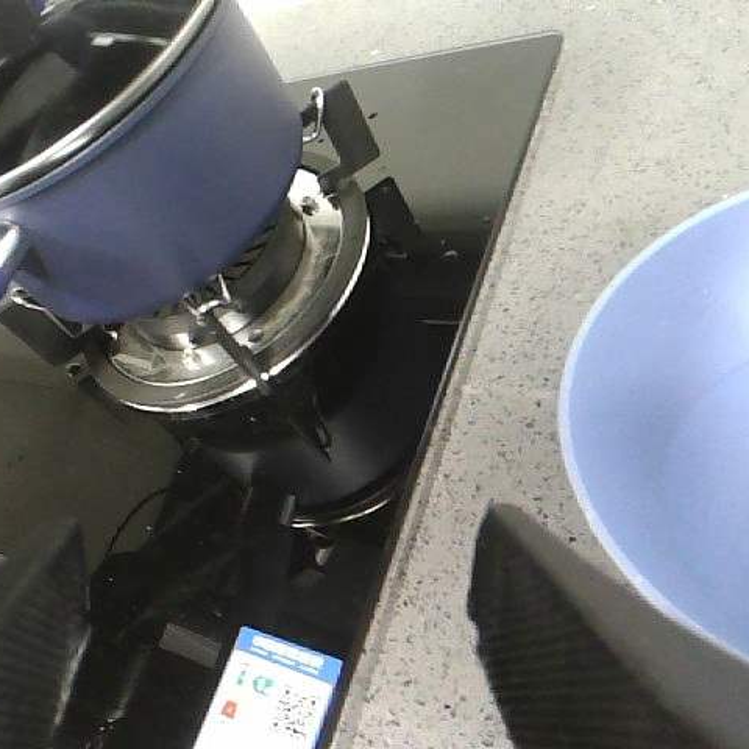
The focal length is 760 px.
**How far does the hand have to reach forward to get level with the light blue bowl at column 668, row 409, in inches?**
5.4 inches.

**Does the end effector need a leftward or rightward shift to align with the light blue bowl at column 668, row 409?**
Right.

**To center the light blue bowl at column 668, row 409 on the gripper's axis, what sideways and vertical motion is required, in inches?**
Right: 5.2 inches and down: 1.4 inches.

